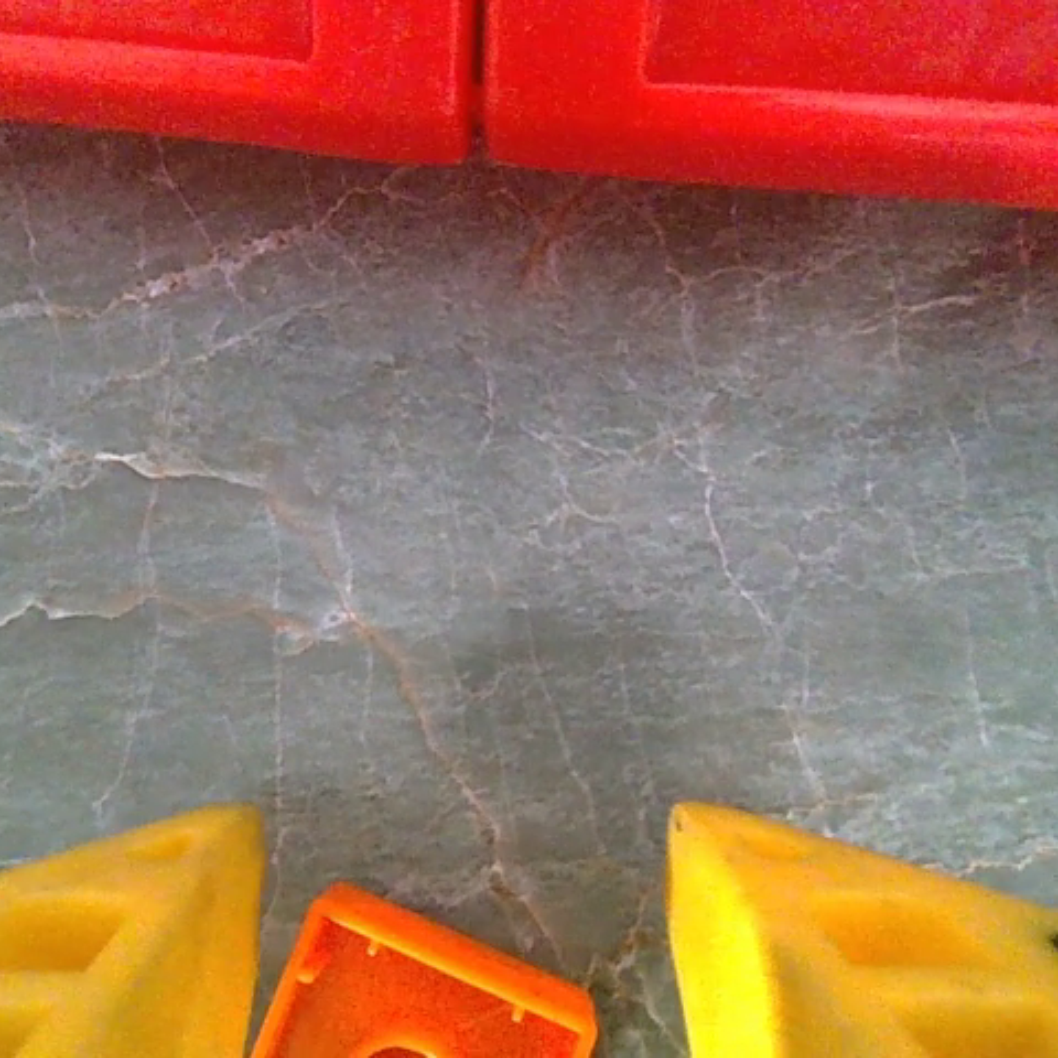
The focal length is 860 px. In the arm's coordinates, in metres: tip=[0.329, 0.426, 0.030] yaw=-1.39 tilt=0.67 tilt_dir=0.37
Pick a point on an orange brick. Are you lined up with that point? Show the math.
Orange brick: pixel (422, 995)
Spot straight below the gripper: (477, 832)
Offset right in the image ≈ -0.004 m
Offset up in the image ≈ -0.015 m
Image right, in the arm's axes = (cos(yaw), sin(yaw)) = (cos(-1.39), sin(-1.39)) = (0.180, -0.984)
Image up, in the arm's axes = (-sin(yaw), cos(yaw)) = (0.984, 0.180)
Move = offset right × image right + offset up × image up = -0.004 × (0.180, -0.984) + (-0.015) × (0.984, 0.180) = (-0.015, 0.001) m
New position = tip + move = (0.329, 0.426) + (-0.015, 0.001) = (0.314, 0.427) m
Distance to move = √((-0.015)² + 0.001²) = 0.015 m
Lined up (within 0.02 m)? 0.015 < 0.02, so yes
